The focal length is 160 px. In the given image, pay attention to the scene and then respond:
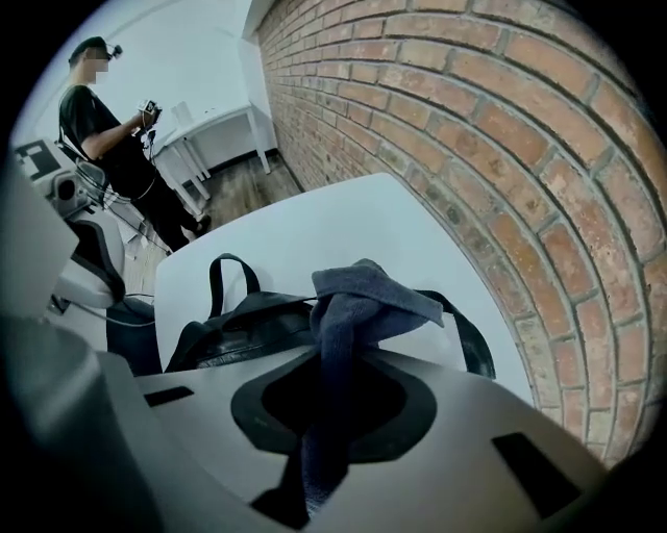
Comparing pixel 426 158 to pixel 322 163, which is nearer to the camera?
pixel 426 158

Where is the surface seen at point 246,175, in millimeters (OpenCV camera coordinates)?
(-1064, -1090, 1561)

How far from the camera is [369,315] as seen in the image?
0.10m

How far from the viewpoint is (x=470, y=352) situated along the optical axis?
12.6 centimetres

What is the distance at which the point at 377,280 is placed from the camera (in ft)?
0.37

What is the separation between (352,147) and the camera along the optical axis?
0.44 metres

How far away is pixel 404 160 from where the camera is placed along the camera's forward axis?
0.30 m

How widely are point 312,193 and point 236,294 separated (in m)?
0.25

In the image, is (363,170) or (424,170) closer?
(424,170)

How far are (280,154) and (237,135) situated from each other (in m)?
0.61

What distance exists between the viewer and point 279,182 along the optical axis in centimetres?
147.6

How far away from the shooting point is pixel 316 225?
0.915 ft

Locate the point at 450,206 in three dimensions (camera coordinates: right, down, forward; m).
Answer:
(0.220, -0.116, 0.252)

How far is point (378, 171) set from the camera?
1.280ft

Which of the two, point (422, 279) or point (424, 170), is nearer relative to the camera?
point (422, 279)

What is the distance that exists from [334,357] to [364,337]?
0.03 m

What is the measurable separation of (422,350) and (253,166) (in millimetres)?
2320

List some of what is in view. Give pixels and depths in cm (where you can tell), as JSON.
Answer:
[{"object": "blue-grey cloth", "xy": [354, 301], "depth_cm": 10.4}, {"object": "person", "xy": [109, 134]}]
